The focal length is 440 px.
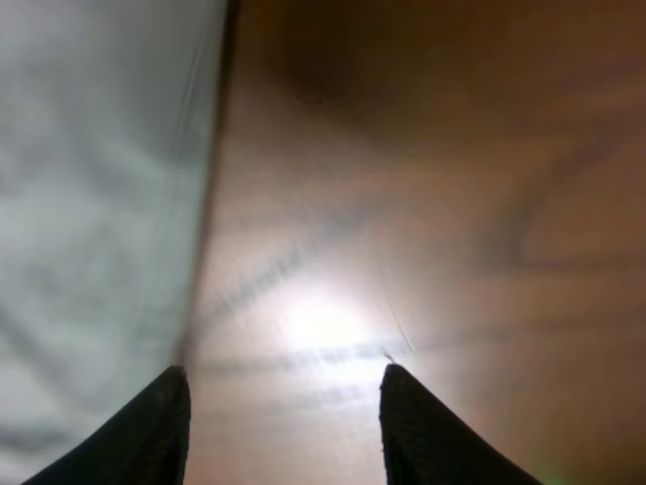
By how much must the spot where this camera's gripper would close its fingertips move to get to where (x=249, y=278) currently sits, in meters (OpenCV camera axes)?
(-0.021, -0.020, 0.082)

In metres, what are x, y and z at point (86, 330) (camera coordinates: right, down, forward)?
(-0.105, 0.039, 0.185)

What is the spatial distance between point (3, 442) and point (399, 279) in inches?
8.38

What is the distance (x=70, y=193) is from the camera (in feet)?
0.54

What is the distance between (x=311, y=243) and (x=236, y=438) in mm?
103

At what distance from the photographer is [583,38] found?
0.15 m

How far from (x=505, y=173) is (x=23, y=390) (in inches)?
9.14

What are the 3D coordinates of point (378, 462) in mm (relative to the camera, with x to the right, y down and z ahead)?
(25, 102, 205)

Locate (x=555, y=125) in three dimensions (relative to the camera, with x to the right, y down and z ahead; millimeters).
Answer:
(80, -40, 158)

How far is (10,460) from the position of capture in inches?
8.27

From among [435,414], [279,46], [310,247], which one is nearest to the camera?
[435,414]

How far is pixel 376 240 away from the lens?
171mm

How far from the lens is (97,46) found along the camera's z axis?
0.15 meters

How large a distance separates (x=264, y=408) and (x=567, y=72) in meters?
0.18

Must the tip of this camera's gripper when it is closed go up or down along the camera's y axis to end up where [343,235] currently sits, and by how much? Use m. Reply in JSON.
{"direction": "up", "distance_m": 0.037}

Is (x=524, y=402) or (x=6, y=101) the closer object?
(x=6, y=101)

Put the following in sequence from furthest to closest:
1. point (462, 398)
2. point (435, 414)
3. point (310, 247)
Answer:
point (462, 398) > point (310, 247) > point (435, 414)

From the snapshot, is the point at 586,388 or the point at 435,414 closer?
the point at 435,414

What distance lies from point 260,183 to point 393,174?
0.163ft

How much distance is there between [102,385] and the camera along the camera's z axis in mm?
194

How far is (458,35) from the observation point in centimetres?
14.9

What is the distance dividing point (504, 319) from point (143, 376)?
0.516 feet

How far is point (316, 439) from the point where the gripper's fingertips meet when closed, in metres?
0.12

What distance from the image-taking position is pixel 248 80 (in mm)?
153

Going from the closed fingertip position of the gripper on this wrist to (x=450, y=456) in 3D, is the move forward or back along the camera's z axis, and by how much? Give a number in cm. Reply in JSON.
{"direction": "back", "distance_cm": 3.2}

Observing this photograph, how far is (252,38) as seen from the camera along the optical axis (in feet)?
0.49
